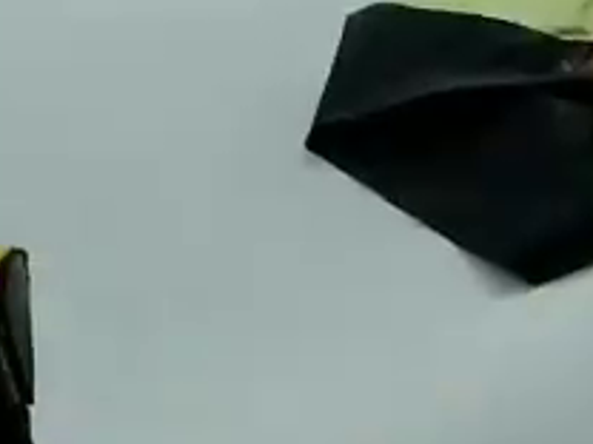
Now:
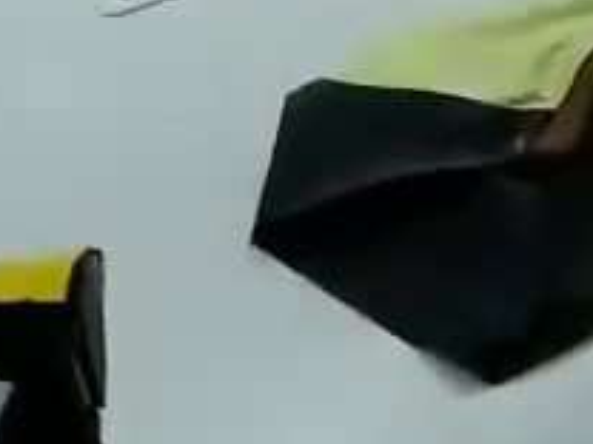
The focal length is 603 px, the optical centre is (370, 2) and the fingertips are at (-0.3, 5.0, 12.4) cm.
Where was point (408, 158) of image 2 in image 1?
[461, 74]
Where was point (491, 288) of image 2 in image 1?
[534, 197]
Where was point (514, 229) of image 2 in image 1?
[558, 143]
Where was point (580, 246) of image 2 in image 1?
out of view
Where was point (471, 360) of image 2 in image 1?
[515, 262]
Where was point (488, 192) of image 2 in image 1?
[535, 107]
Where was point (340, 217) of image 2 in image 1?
[393, 124]
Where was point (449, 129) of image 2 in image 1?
[500, 51]
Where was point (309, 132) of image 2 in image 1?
[368, 47]
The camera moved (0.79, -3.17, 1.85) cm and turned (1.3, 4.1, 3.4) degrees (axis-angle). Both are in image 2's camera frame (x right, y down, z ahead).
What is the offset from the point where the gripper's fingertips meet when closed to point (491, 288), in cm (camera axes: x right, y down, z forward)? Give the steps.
Same point in image 1: (534, 197)
Lens distortion: too large to triangulate
Estimated depth ≈ 21.0 cm
Right of the camera ≈ 4.7 cm
Down from the camera ≈ 11.0 cm
From the fingertips = (right, down, depth) - fingertips = (4.7, 11.0, 21.0) - (-0.3, 5.0, 12.4) = (5.0, 6.0, 8.6) cm
Between the fingers? no
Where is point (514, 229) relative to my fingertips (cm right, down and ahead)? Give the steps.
Same point in image 1: (558, 143)
Lens distortion: too large to triangulate
Estimated depth ≈ 22.7 cm
Right of the camera ≈ 5.8 cm
Down from the camera ≈ 9.2 cm
From the fingertips = (right, down, depth) - fingertips = (5.8, 9.2, 22.7) - (-0.3, 5.0, 12.4) = (6.1, 4.2, 10.3) cm
Between the fingers? no
